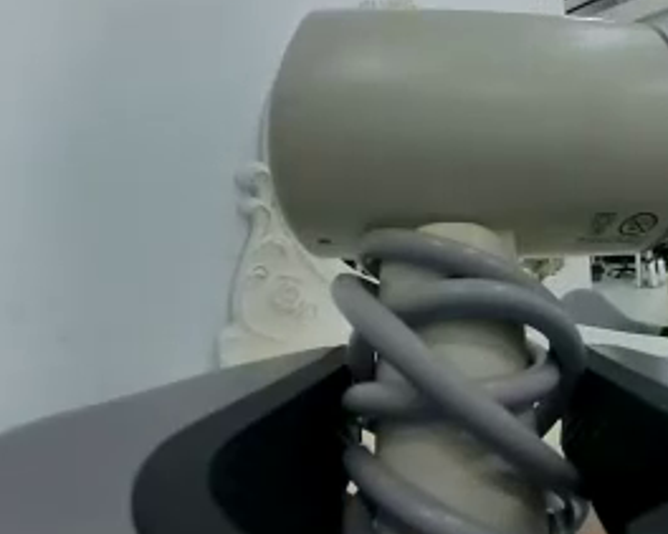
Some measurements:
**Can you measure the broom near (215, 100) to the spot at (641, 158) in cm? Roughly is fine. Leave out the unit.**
Not visible

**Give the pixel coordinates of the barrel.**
(487, 137)

